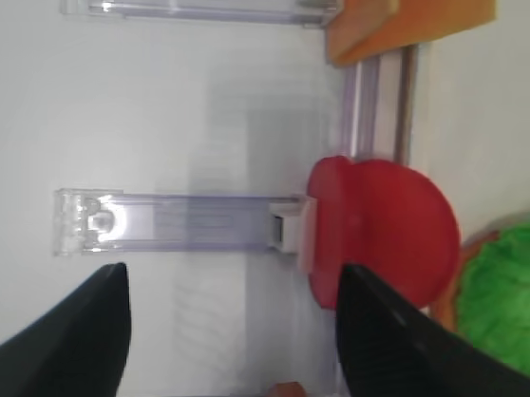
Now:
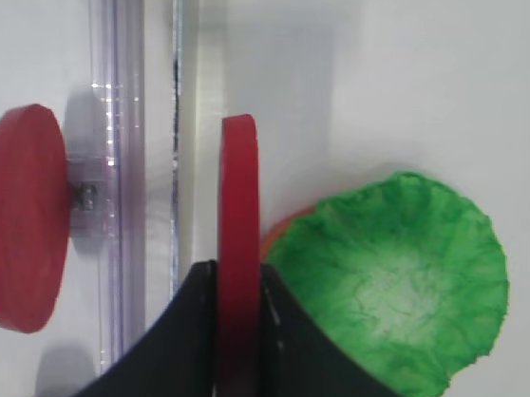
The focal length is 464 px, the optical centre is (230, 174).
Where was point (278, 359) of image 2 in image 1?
on the gripper
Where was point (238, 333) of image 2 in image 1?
moved
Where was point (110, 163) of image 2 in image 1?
hidden
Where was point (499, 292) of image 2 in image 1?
out of view
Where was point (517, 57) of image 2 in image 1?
out of view
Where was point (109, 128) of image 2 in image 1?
hidden
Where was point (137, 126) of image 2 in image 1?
hidden
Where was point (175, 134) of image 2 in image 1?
hidden
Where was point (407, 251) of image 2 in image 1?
out of view
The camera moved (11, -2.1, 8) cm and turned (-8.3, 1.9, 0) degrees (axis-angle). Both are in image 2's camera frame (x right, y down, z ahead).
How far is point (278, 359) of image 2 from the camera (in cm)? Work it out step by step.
In image 1: it moves with the camera, so can't triangulate
Estimated depth ≈ 7.5 cm
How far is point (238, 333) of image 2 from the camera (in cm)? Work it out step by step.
In image 1: it moved, so can't triangulate
Estimated depth ≈ 9.1 cm
